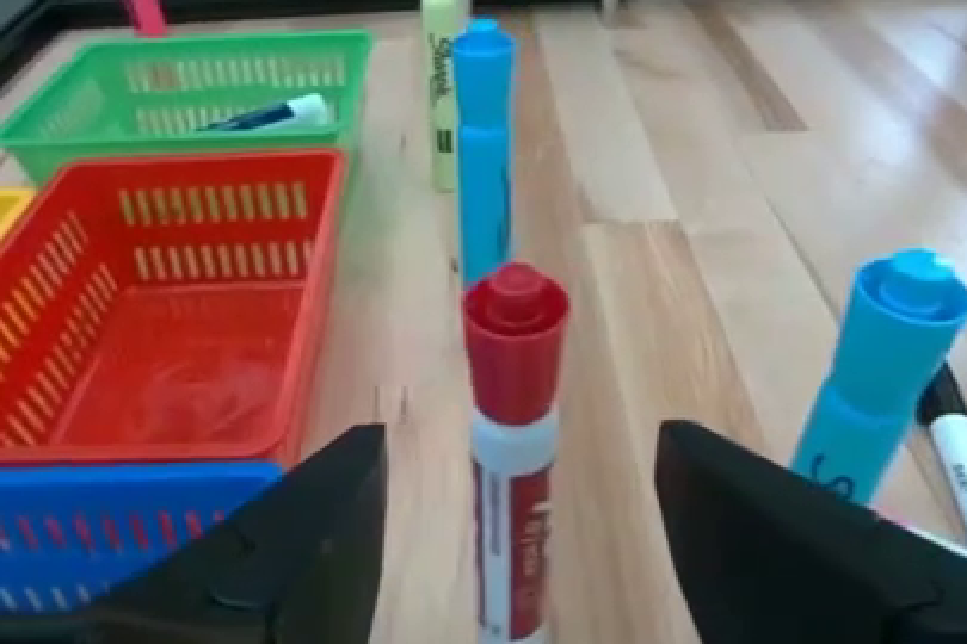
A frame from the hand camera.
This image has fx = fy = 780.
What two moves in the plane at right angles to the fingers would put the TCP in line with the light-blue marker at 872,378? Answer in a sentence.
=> Go 6.3 centimeters right and 0.1 centimeters up.
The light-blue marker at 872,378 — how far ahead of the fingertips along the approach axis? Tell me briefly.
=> About 2.8 centimeters, forward only.
